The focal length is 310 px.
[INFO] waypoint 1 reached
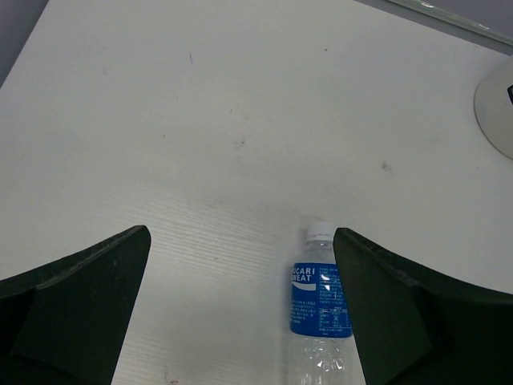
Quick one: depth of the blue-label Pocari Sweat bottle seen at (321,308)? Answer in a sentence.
In camera coordinates, the blue-label Pocari Sweat bottle seen at (321,308) has a depth of 0.292 meters.
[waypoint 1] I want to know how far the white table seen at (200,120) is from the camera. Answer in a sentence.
The z-distance from the camera to the white table seen at (200,120) is 0.385 meters.
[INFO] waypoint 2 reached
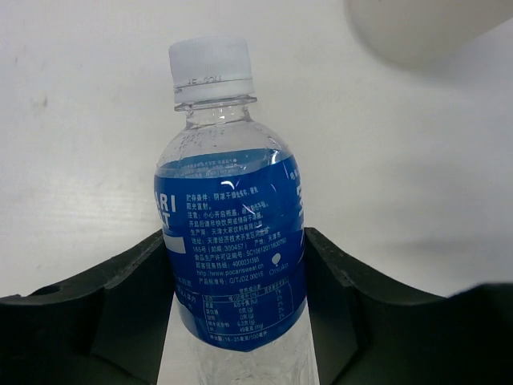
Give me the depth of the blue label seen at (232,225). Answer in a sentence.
The distance from the camera to the blue label seen at (232,225) is 0.101 meters.
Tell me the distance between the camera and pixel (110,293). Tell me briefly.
Pixel (110,293) lies at roughly 0.078 meters from the camera.
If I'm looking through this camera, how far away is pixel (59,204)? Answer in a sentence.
Relative to the camera, pixel (59,204) sits at a depth of 0.275 meters.
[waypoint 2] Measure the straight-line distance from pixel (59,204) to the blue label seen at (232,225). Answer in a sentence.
The estimated distance from the blue label seen at (232,225) to pixel (59,204) is 0.240 meters.
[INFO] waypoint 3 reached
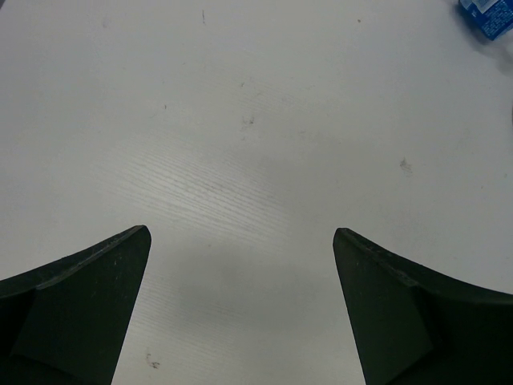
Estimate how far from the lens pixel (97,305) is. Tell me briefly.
Pixel (97,305) has a depth from the camera of 0.102 meters.
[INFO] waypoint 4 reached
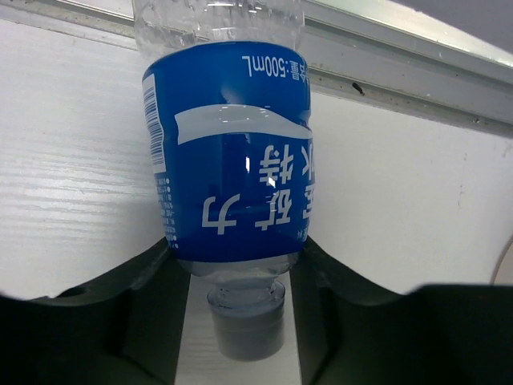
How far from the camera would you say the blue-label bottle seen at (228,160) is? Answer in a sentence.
The blue-label bottle seen at (228,160) lies at roughly 0.096 meters from the camera.
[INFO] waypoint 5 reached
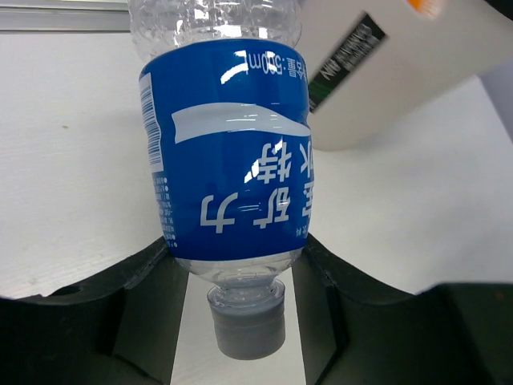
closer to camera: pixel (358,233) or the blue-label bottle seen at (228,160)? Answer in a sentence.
Pixel (358,233) and the blue-label bottle seen at (228,160) differ in depth, and the closer of them is the blue-label bottle seen at (228,160).
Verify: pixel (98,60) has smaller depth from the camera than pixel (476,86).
yes
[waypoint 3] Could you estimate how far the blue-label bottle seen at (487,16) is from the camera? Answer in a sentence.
The blue-label bottle seen at (487,16) sits 0.375 meters from the camera.
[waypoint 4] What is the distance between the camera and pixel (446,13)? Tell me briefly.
The z-distance from the camera to pixel (446,13) is 0.172 meters.
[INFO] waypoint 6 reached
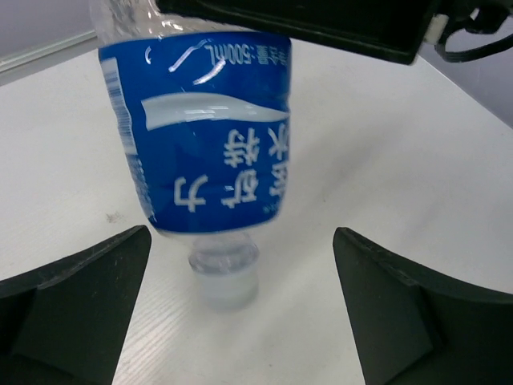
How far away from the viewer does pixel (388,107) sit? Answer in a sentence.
From where the picture was taken, pixel (388,107) is about 0.525 meters away.
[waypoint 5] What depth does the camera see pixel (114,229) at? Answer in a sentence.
Relative to the camera, pixel (114,229) sits at a depth of 0.286 meters.
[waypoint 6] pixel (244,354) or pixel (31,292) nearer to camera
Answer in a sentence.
In the comparison between pixel (244,354) and pixel (31,292), the closer to the camera is pixel (31,292).
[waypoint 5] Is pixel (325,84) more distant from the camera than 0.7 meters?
no
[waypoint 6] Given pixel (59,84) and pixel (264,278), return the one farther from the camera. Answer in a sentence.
Of pixel (59,84) and pixel (264,278), the more distant from the viewpoint is pixel (59,84).
